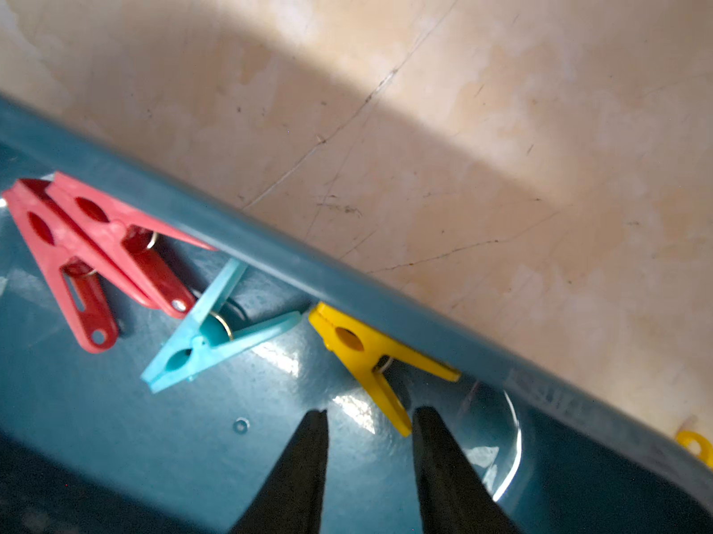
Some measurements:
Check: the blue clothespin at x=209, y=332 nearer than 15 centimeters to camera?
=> yes
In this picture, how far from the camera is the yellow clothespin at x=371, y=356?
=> 10.7 centimeters
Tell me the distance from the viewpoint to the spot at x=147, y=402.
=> 12.1 centimeters
